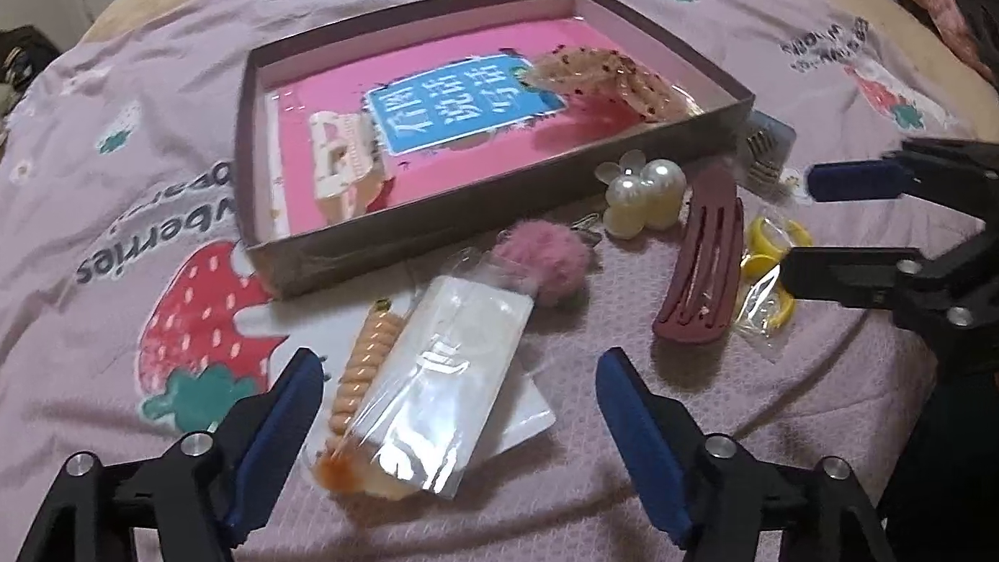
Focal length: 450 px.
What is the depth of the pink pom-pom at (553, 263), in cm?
18.1
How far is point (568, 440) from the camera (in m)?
0.150
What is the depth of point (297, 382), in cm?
10.1
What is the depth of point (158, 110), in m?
0.313
